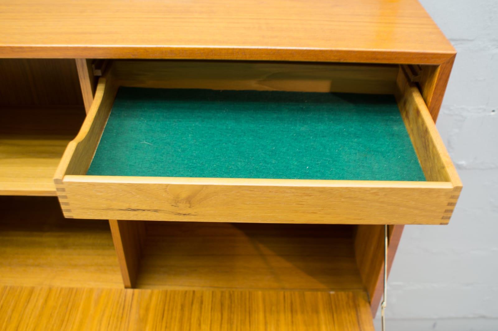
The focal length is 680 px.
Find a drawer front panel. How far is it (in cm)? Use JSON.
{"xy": [255, 203], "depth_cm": 71.4}
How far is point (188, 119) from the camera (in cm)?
84.1
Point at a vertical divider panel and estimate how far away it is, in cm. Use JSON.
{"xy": [128, 248], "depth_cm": 91.4}
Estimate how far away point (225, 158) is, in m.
0.782
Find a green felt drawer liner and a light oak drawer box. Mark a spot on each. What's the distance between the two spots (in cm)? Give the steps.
Green felt drawer liner: pixel (256, 137), depth ≈ 81.5 cm
Light oak drawer box: pixel (260, 189), depth ≈ 70.5 cm
Difference in the image plane ≈ 5.9 cm
Depth difference = 81.5 − 70.5 = 11.0 cm
Total distance = √(difference in the image plane² + depth difference²) = √(5.9² + 11.0²) = 12.5 cm
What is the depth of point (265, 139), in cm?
81.3
